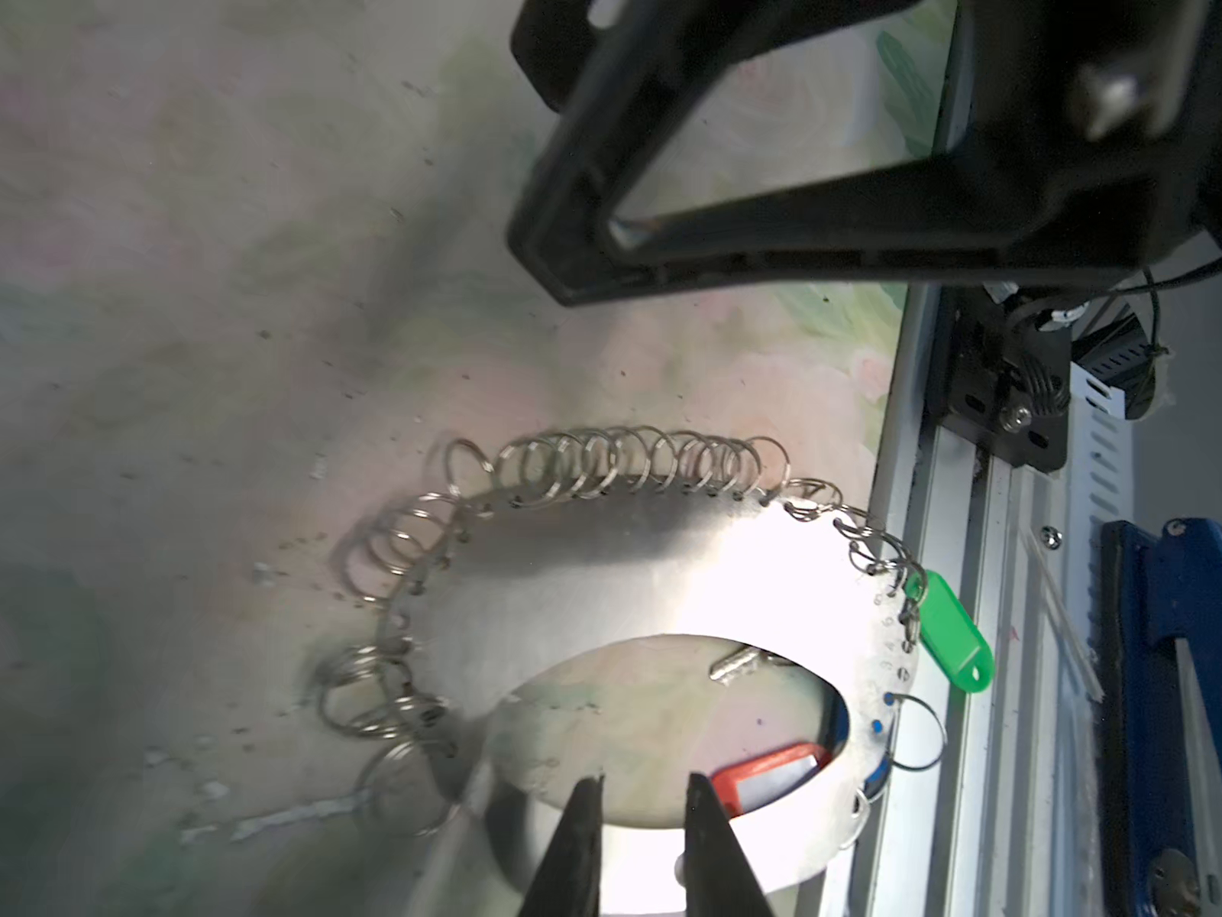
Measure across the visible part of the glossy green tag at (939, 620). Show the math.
Real size ≈ 5.2 cm
Edge pixels: (910, 578), (985, 688)
Apparent size = √((985 − 910)² + (688 − 578)²) = 133 px
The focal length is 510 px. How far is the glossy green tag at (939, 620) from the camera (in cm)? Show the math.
Depth = focal length × real size / apparent size = 510 × 5.2 / 133 = 19.9 cm
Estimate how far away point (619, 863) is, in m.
0.147
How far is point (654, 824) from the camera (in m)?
0.154
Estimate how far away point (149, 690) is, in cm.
13.0
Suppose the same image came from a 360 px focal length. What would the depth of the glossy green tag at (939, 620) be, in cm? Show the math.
Depth = focal length × real size / apparent size = 360 × 5.2 / 133 = 14.1 cm
